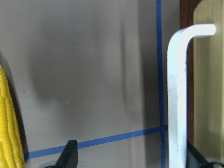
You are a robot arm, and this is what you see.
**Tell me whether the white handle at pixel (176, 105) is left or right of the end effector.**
Right.

